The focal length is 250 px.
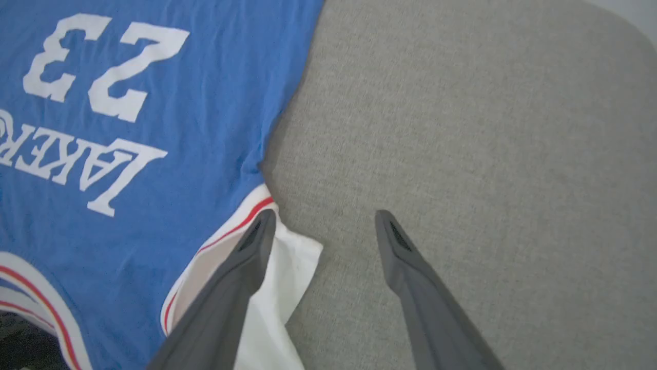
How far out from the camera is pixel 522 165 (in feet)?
0.632

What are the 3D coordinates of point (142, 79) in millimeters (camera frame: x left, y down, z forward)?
(153, -87, 207)

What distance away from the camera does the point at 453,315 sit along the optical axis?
2.58 inches

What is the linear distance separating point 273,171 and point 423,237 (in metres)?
0.118

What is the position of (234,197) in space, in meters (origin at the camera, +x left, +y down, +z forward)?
(0.067, 0.010, 0.183)

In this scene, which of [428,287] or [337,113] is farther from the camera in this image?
[337,113]

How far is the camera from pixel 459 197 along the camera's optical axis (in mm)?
185

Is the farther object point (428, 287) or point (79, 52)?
point (79, 52)

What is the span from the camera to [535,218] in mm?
184

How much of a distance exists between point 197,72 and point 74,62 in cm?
12.0

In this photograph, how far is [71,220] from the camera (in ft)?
0.614

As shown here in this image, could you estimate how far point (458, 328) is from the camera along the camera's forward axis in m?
0.063

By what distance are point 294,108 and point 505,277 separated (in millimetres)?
197

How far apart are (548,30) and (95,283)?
44.8 centimetres

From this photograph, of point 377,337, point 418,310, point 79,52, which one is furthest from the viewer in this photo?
point 79,52

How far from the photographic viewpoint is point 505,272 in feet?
0.574

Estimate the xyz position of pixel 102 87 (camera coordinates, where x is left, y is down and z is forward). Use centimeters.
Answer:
(18.7, -8.1, 20.6)

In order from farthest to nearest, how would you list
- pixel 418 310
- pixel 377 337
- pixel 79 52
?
pixel 79 52, pixel 377 337, pixel 418 310

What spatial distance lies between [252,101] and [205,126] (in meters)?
0.041

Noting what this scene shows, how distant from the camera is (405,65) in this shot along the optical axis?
0.213 metres

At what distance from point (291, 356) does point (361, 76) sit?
0.692 ft

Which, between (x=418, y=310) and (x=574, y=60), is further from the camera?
(x=574, y=60)

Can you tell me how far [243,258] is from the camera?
80 mm
